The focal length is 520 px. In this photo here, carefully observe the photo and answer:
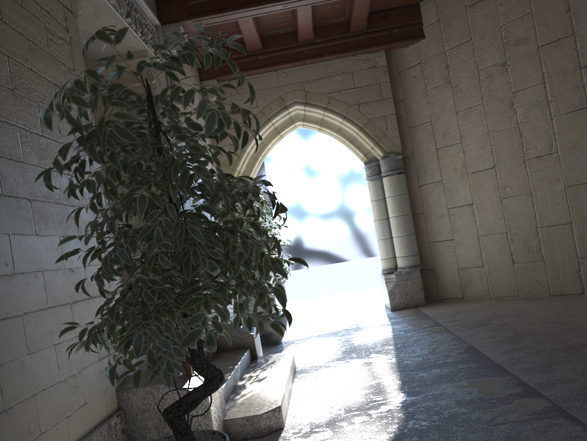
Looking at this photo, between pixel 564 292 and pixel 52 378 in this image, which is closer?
pixel 52 378

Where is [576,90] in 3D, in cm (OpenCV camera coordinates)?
(256, -117, 474)

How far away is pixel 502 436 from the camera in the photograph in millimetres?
2029

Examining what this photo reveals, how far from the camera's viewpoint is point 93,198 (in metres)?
1.56

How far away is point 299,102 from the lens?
6.00 meters

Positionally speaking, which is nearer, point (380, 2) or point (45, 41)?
point (45, 41)

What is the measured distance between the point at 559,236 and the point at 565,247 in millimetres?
119

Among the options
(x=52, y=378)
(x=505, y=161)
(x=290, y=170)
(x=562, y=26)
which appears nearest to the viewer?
(x=52, y=378)

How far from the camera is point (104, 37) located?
139 cm

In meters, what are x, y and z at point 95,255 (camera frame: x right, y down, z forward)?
(-0.55, 0.10, 1.43)

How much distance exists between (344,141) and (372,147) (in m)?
0.35

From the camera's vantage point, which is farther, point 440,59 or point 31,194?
point 440,59

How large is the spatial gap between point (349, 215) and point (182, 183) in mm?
6467

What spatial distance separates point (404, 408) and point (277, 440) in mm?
658

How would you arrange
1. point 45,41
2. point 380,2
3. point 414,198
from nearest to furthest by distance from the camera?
point 45,41, point 380,2, point 414,198

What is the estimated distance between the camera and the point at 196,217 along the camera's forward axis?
1.53 metres

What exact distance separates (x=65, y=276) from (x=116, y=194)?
2.45 ft

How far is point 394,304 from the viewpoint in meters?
5.80

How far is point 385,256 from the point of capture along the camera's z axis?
6012mm

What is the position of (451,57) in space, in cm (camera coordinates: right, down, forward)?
(169, -174, 560)

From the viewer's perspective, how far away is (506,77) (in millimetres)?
5190

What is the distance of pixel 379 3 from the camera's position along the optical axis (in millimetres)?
5658

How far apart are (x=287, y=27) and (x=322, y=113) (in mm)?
1024
